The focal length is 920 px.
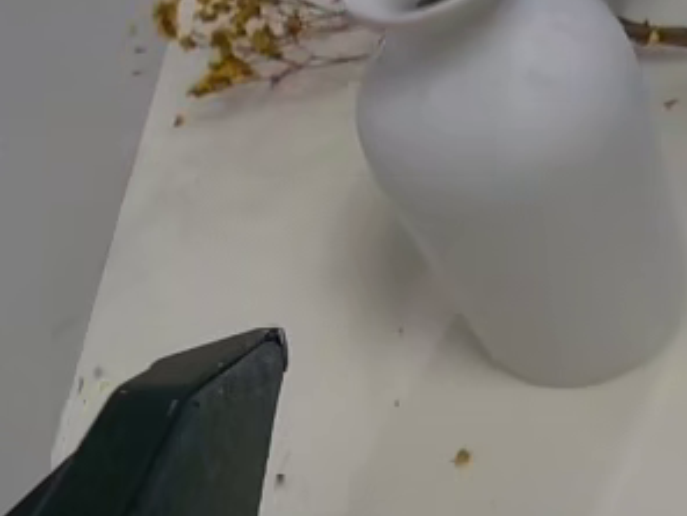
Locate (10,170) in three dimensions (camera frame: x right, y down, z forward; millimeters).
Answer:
(-176, -46, 525)

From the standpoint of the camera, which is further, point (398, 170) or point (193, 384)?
point (398, 170)

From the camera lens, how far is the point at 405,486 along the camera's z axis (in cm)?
29.3

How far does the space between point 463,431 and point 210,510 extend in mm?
221

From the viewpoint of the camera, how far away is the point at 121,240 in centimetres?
44.2

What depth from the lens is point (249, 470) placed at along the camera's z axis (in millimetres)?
94

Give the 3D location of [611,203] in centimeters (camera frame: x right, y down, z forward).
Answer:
(7.2, -1.5, 23.8)

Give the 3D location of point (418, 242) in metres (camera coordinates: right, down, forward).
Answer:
(0.022, -0.004, 0.256)

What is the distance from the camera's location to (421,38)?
0.214 meters

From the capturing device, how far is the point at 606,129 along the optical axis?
0.738 ft

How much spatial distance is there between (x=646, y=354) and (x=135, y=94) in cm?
33.8

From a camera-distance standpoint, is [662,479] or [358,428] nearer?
[662,479]

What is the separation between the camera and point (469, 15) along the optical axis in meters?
0.209

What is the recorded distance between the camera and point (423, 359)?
320mm

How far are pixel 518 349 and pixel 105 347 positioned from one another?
197 mm

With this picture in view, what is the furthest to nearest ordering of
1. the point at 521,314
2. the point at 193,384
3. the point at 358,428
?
the point at 358,428 → the point at 521,314 → the point at 193,384

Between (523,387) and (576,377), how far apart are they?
0.067ft

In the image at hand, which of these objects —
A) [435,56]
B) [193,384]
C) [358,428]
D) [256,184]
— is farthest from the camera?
[256,184]

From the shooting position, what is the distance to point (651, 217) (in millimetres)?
252

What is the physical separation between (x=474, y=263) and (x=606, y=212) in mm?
38

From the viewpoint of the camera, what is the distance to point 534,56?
212 millimetres

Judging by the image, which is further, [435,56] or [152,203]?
[152,203]

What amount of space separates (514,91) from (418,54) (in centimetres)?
2.4
